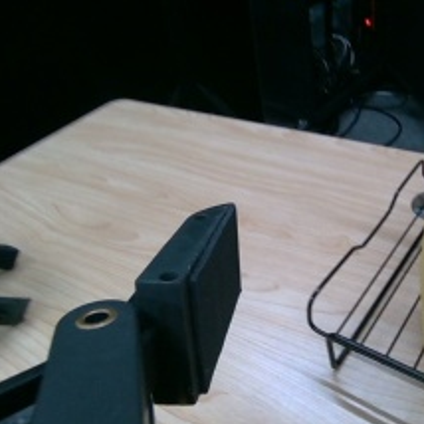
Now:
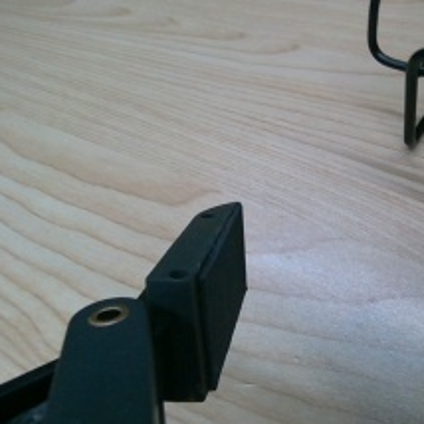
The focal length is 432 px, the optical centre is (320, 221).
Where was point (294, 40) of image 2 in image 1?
[276, 281]
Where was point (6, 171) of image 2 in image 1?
hidden
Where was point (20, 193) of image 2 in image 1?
hidden
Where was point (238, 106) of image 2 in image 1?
[240, 331]
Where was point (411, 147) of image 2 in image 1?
[336, 368]
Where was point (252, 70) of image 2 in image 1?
[249, 304]
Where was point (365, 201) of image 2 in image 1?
[307, 403]
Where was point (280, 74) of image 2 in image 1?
[266, 308]
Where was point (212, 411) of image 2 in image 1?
out of view
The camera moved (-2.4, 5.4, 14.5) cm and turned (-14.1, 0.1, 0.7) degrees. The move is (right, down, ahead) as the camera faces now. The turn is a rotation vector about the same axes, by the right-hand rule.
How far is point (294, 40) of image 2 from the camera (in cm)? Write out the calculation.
Match in image 1: (276, 281)
Lens distortion: small
With the camera's turn undone = (276, 281) rotated by (14.1, -0.1, -0.7) degrees = (275, 175)
Shift in y = 175 - 40 = 135 px
Pixels from centre = 175 - 221 = -46 px
Depth = (focal length × move down - pixels from centre × move ahead) / shift = (432 × 5.4 - (-46) × 14.5) / 135 = (2332.8 - (-667)) / 135 = 2999.8 / 135 = 22.2 cm
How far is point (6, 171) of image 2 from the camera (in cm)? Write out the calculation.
Match in image 1: hidden, so can't triangulate
Estimated depth ≈ 18.7 cm
